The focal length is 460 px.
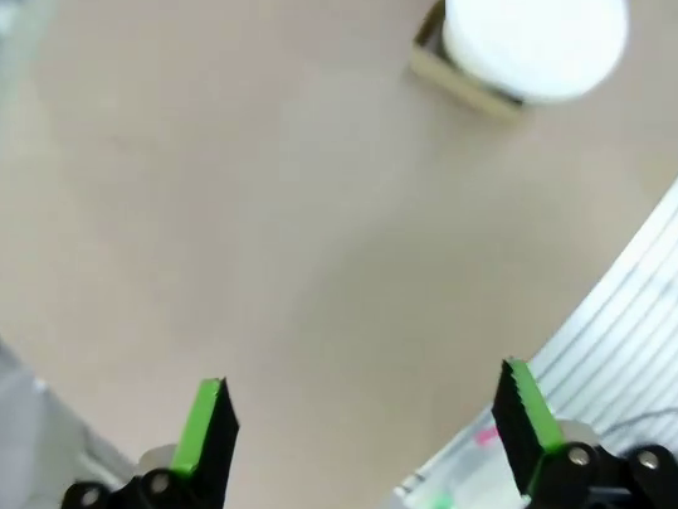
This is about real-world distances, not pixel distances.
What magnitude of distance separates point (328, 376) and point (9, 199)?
0.418 metres

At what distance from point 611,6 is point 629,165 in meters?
0.214

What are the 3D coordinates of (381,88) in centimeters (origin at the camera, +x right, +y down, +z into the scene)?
(3.5, -13.6, 35.8)

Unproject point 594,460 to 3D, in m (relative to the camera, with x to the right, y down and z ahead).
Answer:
(0.057, 0.046, 0.084)

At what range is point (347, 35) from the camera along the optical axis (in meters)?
0.352

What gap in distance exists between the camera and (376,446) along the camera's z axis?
42.4 centimetres

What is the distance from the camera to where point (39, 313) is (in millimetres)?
457

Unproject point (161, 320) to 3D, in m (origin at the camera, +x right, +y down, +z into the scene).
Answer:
(-0.178, 0.065, 0.430)

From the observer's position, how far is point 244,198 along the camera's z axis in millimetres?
393

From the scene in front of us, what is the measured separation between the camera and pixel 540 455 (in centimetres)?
9.2

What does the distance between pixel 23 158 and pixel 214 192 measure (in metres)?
0.252

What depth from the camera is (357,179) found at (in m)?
0.376

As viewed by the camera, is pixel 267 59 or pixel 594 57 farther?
pixel 267 59

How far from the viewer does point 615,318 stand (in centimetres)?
49.8

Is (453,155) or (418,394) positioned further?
(418,394)

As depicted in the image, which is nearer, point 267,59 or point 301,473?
point 267,59

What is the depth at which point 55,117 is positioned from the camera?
40.6cm

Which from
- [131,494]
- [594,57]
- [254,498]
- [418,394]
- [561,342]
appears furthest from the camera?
[561,342]

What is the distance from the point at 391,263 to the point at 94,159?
0.309 meters

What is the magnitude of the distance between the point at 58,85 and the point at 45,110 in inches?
1.24

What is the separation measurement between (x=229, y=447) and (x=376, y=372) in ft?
0.974

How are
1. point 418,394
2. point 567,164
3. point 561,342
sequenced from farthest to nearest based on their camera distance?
point 561,342 > point 418,394 > point 567,164

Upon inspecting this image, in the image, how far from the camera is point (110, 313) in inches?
17.27
